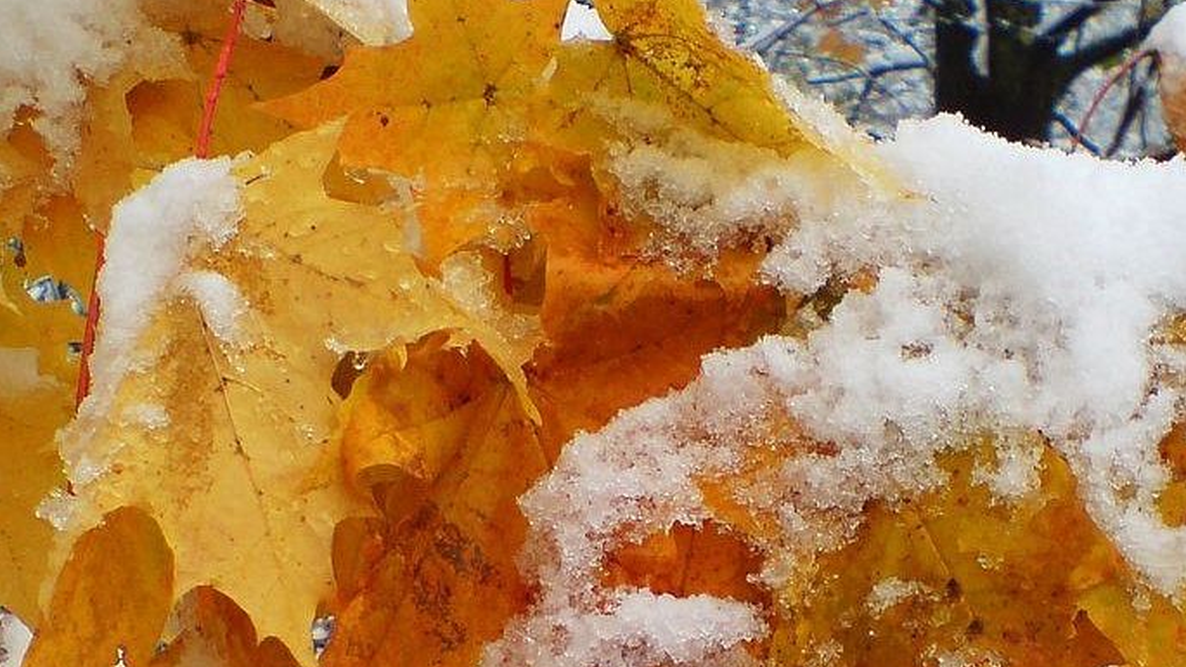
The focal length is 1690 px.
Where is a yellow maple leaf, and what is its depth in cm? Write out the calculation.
Position in the image: (246, 385)
Endpoints: (184, 589), (321, 132)
Apparent size = √((321 − 184)² + (589 − 132)²) = 477 px
Physical size ≈ 11.0 cm
Distance = focal length × physical size ÷ apparent size = 1690 × 11.0 ÷ 477 = 39.0 cm
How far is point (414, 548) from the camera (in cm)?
41.2
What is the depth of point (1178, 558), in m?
0.382
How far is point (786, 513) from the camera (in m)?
0.383
